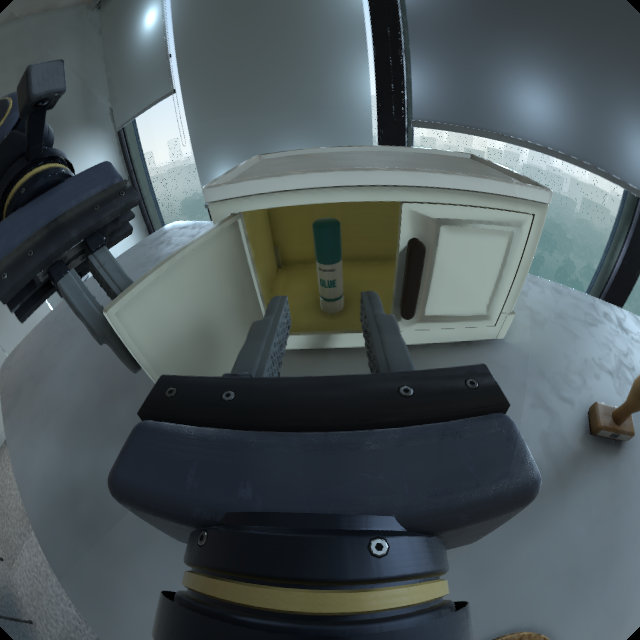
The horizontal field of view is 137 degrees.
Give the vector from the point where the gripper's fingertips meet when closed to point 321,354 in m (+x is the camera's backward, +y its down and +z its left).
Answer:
(-0.082, 0.040, 0.002)

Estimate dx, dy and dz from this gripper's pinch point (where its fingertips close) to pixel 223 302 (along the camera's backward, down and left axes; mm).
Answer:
(-9, -4, 68)

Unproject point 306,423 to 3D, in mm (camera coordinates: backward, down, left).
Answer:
(-63, 26, 3)

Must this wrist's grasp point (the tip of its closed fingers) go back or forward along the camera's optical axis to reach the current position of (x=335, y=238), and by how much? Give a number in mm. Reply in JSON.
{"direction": "forward", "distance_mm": 59}

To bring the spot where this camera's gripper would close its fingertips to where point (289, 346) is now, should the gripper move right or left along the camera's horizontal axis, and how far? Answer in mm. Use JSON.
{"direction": "left", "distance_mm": 31}

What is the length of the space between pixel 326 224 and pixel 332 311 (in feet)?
0.31

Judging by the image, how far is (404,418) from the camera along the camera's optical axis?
6.1cm

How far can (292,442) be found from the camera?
2.26 inches

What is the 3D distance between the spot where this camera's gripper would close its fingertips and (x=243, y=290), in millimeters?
66

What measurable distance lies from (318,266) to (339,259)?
0.068 ft

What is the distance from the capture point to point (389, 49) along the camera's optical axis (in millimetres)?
562

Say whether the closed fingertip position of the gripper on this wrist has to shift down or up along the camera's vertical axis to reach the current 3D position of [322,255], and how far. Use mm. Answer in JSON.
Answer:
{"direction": "up", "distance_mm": 50}

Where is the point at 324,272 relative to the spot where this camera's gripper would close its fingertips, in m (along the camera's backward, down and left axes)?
(-0.082, -0.036, -0.001)

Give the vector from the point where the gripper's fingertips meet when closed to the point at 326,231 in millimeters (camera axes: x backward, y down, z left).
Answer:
(-52, -67, -2)

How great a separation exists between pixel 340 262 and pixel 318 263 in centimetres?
2.0

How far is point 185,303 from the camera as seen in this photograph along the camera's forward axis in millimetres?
141

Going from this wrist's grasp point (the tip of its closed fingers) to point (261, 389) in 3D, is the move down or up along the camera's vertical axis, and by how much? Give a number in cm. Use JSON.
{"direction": "down", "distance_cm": 2.8}

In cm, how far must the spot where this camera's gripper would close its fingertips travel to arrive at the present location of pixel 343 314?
11.6

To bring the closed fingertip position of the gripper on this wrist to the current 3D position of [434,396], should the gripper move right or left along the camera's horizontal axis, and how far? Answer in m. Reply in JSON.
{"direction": "right", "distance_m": 0.028}

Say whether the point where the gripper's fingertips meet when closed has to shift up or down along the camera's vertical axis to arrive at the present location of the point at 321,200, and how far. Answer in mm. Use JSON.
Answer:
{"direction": "up", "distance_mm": 66}
